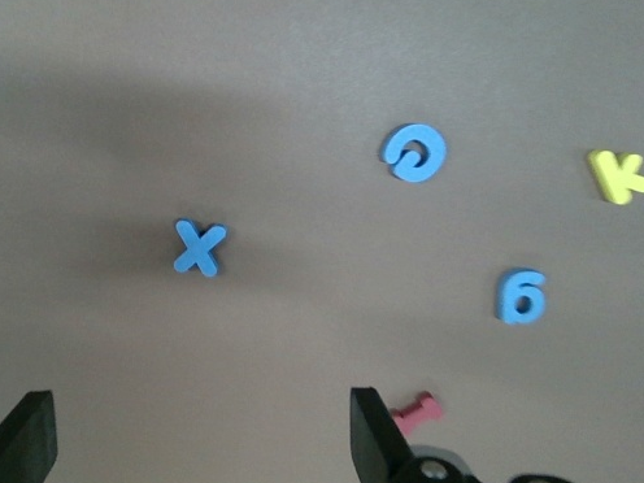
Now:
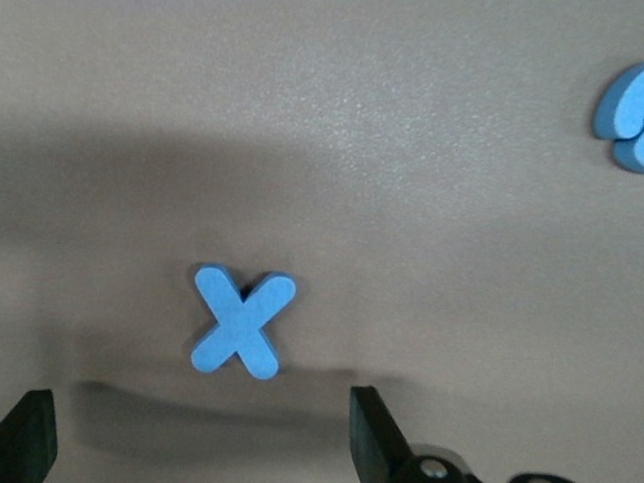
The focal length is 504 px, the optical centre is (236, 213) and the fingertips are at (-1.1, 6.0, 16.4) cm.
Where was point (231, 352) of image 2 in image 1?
[193, 263]
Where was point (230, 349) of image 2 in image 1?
[193, 261]
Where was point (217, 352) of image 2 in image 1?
[186, 262]
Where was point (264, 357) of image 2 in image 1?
[210, 266]
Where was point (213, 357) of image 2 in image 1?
[184, 265]
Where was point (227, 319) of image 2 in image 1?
[191, 246]
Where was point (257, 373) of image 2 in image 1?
[206, 273]
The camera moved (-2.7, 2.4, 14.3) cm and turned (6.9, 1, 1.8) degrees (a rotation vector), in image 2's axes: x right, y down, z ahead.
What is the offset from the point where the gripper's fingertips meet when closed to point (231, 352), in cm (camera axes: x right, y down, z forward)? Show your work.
Match in image 1: (193, 263)
Lens distortion: small
Without the rotation = (193, 263) rotated by (-6.9, -1, -1.8) degrees = (186, 327)
Shift in x = 186 − 231 = -45 px
Pixels from centre = 186 − 236 = -50 px
Depth = (focal length × move right − pixels from centre × move ahead) / shift = (504 × (-2.7) − (-50) × 14.3) / (-45) = (-1360.8 − (-715)) / (-45) = -645.8 / (-45) = 14.4 cm
Right of the camera = (x − centre x) × depth / focal length = (231 − 236) × 14.4 / 504 = -0.1 cm
Down from the camera = (y − centre y) × depth / focal length = (352 − 213) × 14.4 / 504 = 4.0 cm
From the fingertips = (right, down, depth) − fingertips = (-0.1, 4.0, 14.4) − (-1.1, 6.0, 16.4) = (1.0, -2.0, -2.0) cm
Would closing now pinch that exact spot? no
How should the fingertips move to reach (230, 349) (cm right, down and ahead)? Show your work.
Match in image 1: (193, 261)
Lens distortion: small
Without the rotation = (193, 261) rotated by (-6.9, -1, -1.8) degrees = (186, 325)
Shift in x = 186 − 230 = -44 px
Pixels from centre = 186 − 236 = -50 px
Depth = (focal length × move right − pixels from centre × move ahead) / shift = (504 × (-2.7) − (-50) × 14.3) / (-44) = (-1360.8 − (-715)) / (-44) = -645.8 / (-44) = 14.7 cm
Right of the camera = (x − centre x) × depth / focal length = (230 − 236) × 14.7 / 504 = -0.2 cm
Down from the camera = (y − centre y) × depth / focal length = (349 − 213) × 14.7 / 504 = 4.0 cm
From the fingertips = (right, down, depth) − fingertips = (-0.2, 4.0, 14.7) − (-1.1, 6.0, 16.4) = (0.9, -2.0, -1.7) cm
Would closing now pinch that exact spot? no
